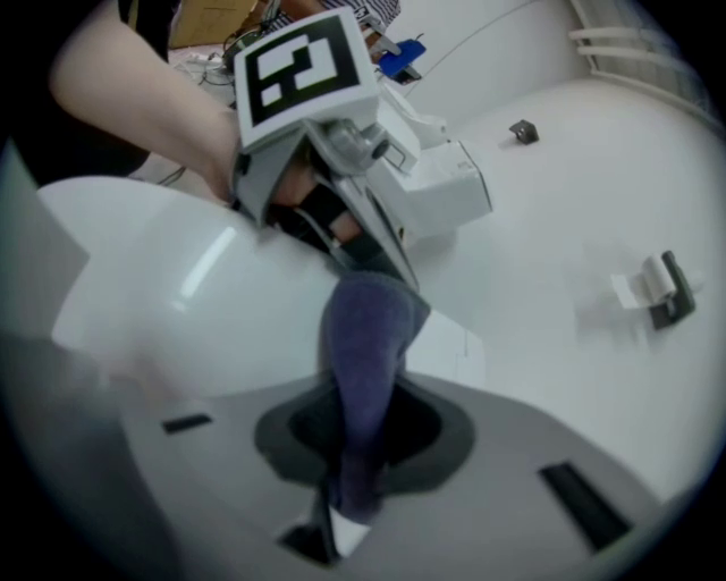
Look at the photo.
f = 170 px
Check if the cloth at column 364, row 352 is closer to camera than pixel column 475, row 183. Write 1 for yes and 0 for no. 1
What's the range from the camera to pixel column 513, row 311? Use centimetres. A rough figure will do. 44
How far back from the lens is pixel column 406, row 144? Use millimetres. 419
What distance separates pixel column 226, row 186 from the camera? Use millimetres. 85
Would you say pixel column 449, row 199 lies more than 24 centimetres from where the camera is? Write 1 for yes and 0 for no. 1
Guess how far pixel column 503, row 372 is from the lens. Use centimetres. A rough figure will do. 38
